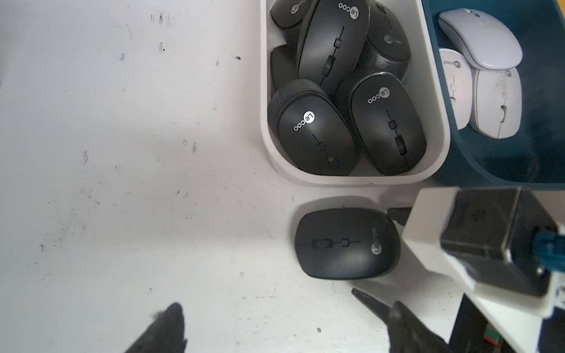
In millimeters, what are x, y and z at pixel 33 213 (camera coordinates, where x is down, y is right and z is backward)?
(30, -217, -227)

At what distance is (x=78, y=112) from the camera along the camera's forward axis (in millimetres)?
254

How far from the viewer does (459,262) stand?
110 millimetres

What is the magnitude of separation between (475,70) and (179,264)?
0.364 metres

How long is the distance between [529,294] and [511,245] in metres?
0.027

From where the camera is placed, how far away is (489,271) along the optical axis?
105 millimetres

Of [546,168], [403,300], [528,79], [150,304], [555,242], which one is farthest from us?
[528,79]

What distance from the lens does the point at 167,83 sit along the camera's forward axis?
0.272 meters

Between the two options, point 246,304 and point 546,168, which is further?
point 546,168

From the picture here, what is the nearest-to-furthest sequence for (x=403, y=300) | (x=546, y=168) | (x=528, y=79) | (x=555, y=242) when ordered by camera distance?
1. (x=555, y=242)
2. (x=403, y=300)
3. (x=546, y=168)
4. (x=528, y=79)

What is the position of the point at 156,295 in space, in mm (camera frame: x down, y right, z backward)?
(94, -106, -222)

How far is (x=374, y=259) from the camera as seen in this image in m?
0.226

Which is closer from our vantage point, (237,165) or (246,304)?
(246,304)

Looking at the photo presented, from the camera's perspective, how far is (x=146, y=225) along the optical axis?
235mm

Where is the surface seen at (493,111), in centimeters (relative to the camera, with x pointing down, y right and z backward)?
(-6.8, 23.2, -28.1)

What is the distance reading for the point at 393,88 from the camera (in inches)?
8.77

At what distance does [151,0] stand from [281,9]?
0.157m

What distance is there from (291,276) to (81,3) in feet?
1.176

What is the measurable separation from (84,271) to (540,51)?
512mm

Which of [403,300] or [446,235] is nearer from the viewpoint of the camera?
[446,235]

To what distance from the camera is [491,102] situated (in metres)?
0.281

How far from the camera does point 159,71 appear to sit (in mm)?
275

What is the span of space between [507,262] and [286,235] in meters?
0.172
